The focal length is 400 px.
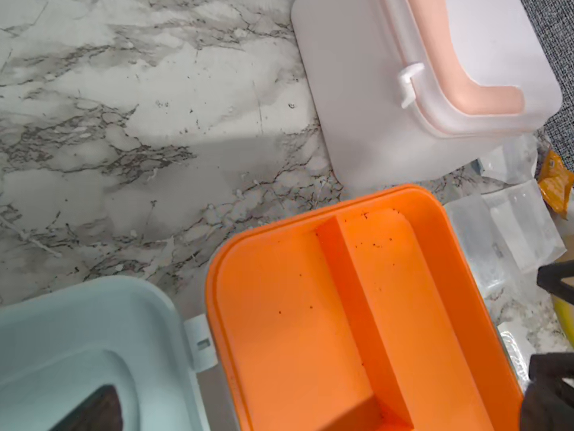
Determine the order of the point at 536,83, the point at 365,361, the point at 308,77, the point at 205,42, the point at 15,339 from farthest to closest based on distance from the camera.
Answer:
the point at 308,77
the point at 205,42
the point at 536,83
the point at 365,361
the point at 15,339

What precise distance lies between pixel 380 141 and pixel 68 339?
236 mm

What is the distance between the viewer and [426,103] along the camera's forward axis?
259mm

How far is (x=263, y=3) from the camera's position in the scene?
0.40 meters

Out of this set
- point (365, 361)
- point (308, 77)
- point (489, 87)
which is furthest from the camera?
point (308, 77)

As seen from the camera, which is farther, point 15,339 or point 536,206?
point 536,206

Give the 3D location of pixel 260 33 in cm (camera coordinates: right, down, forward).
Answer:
(-2.5, -17.1, 38.5)

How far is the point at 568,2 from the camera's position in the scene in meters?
0.59

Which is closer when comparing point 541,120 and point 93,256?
point 93,256

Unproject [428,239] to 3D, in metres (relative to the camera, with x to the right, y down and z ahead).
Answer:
(0.089, 0.013, 0.246)

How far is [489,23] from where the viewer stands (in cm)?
28.7

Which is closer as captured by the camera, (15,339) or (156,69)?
(15,339)

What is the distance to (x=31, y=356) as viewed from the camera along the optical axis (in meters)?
0.16

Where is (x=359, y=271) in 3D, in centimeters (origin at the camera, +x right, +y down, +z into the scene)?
(3.8, 2.6, 20.5)

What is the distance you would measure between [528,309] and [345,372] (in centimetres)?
34.0

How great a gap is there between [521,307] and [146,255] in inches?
15.67

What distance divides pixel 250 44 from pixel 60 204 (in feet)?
0.70

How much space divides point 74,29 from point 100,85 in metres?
0.05

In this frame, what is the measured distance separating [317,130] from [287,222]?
20.9 centimetres

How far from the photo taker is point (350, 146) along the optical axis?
341mm

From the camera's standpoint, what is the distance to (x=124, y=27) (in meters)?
0.32

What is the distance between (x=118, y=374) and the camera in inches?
6.49

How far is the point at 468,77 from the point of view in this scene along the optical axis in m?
0.25
